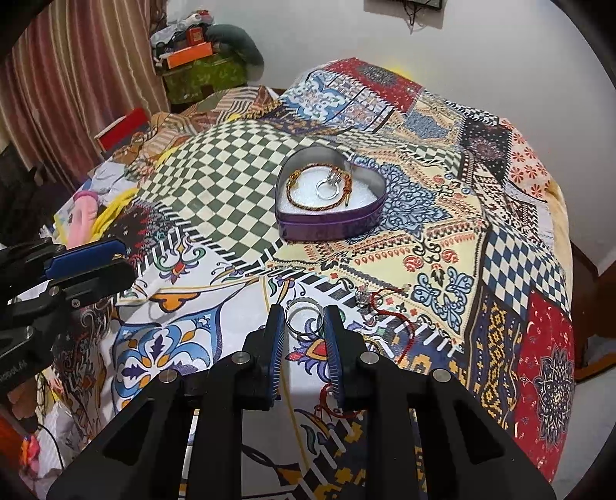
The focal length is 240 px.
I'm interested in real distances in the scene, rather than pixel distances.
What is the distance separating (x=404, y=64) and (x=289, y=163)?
4.098ft

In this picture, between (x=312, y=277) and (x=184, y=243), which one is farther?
(x=184, y=243)

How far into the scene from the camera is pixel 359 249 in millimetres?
170

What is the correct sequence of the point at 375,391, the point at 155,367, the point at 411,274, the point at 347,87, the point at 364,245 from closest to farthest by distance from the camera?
1. the point at 375,391
2. the point at 155,367
3. the point at 411,274
4. the point at 364,245
5. the point at 347,87

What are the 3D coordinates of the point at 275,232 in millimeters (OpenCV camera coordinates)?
(-22, -20, 213)

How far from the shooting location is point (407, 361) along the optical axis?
0.384ft

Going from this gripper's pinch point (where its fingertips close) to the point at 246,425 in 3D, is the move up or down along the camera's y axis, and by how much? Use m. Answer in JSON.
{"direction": "down", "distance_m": 0.048}

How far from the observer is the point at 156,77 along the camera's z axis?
107.5 centimetres

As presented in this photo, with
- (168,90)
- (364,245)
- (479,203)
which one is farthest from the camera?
(168,90)

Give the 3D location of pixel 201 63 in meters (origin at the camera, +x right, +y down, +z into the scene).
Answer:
(-0.584, -1.130, 0.972)

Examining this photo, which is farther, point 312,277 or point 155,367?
point 312,277

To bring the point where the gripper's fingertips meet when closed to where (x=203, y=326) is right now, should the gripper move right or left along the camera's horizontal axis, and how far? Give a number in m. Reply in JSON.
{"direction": "left", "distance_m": 0.059}

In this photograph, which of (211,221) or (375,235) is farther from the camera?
(211,221)

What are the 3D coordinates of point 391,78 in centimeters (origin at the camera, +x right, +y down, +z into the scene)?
(25.3, -48.6, 48.7)

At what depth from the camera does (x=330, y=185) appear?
0.208m

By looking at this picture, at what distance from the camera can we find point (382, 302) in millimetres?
140

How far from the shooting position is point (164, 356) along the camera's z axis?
113 mm

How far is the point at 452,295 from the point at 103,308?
0.287m

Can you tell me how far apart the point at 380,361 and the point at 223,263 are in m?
0.149

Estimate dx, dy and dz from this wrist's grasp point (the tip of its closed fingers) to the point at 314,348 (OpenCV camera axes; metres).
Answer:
(0.007, 0.016, -0.003)

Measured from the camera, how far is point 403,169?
0.253m

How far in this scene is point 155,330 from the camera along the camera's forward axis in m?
0.132

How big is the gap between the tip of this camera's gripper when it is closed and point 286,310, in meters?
0.013

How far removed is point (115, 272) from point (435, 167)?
1.104ft

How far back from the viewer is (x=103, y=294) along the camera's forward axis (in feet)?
0.290

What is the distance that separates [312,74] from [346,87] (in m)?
0.088

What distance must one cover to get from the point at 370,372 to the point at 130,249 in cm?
22.3
